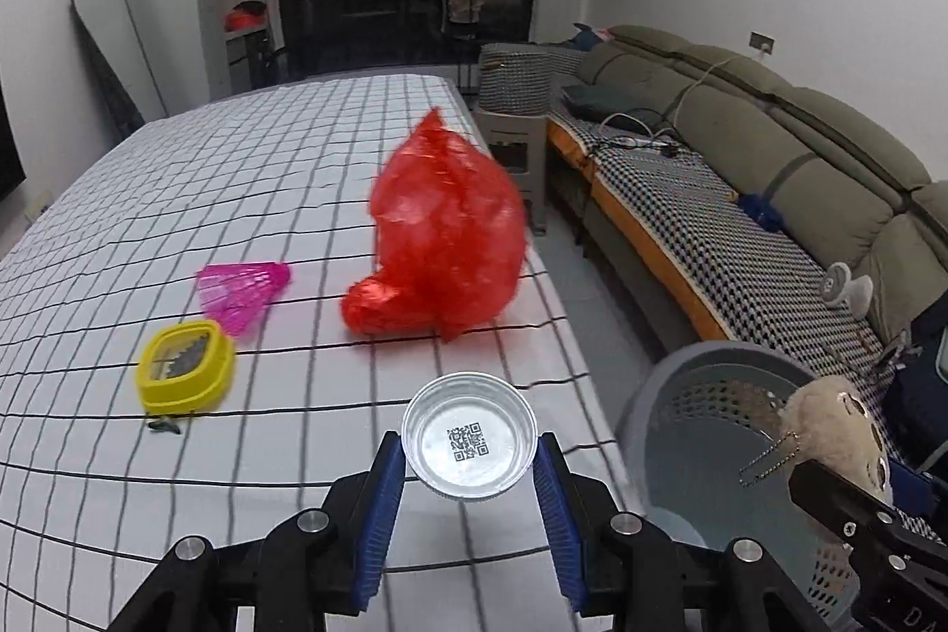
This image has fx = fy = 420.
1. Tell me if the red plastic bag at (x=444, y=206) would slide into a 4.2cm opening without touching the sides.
Nope
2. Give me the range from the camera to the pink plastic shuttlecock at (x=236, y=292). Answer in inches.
I'd estimate 9.3in.
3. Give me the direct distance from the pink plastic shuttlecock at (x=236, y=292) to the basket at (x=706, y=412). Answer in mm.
The distance is about 399mm.
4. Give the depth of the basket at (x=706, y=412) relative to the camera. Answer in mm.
Around 346mm.
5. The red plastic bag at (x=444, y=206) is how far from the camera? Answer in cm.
About 20.0cm.
